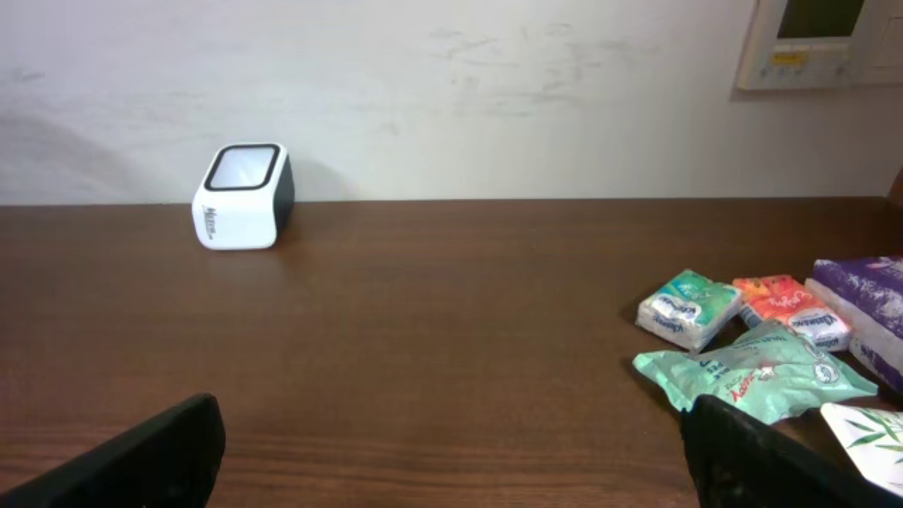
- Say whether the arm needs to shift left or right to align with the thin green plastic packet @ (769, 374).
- Right, I think.
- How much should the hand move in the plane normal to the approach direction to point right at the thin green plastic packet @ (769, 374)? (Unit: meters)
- Move the gripper 0.207m to the right and 0.122m down.
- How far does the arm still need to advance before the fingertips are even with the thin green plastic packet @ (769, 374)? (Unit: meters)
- 0.163m in the pointing direction.
